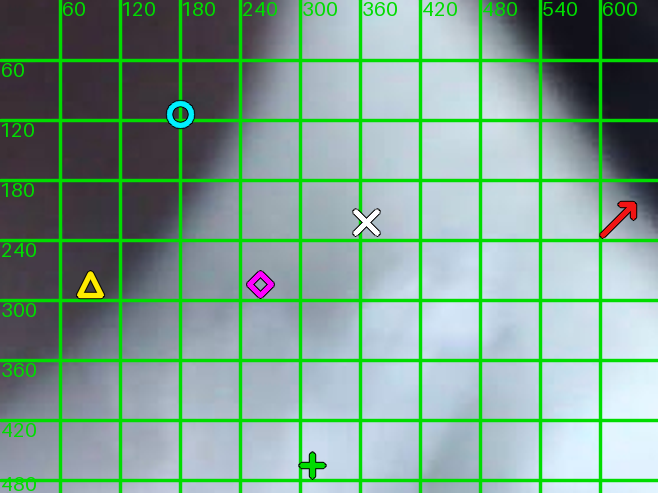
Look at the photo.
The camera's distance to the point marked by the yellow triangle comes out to 13.8 cm.
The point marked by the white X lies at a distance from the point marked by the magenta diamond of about 1.5 cm.
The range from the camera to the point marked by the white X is 13.3 cm.
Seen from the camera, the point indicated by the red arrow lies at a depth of 12.3 cm.
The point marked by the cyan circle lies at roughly 13.9 cm from the camera.
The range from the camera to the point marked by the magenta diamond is 13.5 cm.
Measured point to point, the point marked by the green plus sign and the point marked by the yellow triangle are 3.6 cm apart.
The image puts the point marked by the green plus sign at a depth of 12.9 cm.
